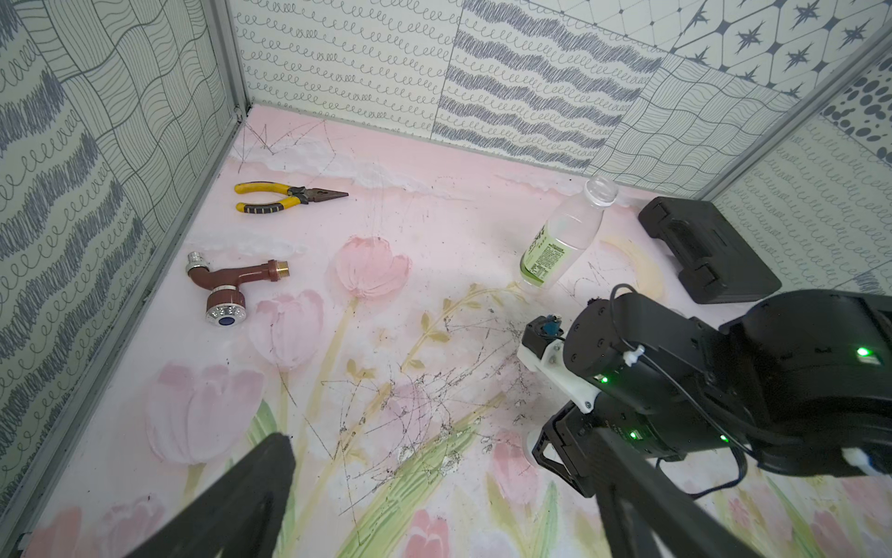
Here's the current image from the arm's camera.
To bring the tool in line with the shorter bottle @ <565, 237>, nudge it right.
The brown tap fitting @ <224, 312> lies to the gripper's left.
Ignoring sideways offset, the brown tap fitting @ <224, 312> is ahead of the fingertips along the tool axis by 9.0 inches.
